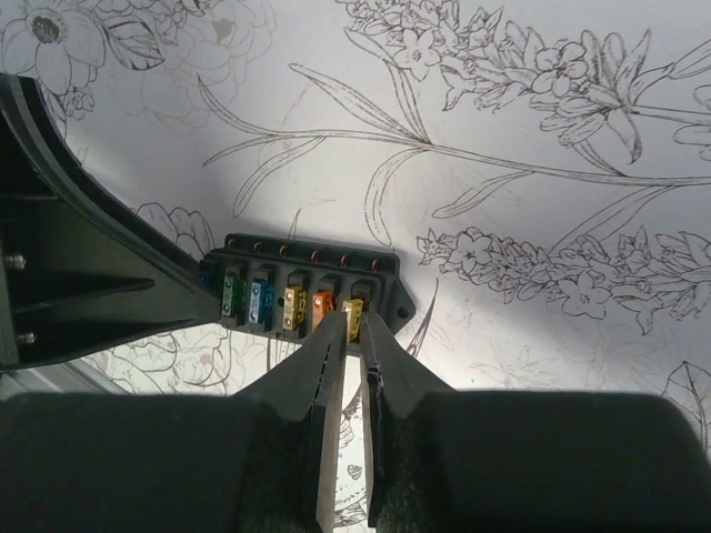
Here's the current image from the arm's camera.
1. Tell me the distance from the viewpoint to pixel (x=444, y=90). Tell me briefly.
It's 7.7in away.
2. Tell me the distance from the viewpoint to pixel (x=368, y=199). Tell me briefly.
It's 8.4in away.
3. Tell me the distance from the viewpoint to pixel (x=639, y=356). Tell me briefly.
It's 7.2in away.
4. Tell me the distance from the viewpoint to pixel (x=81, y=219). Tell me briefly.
It's 6.4in away.
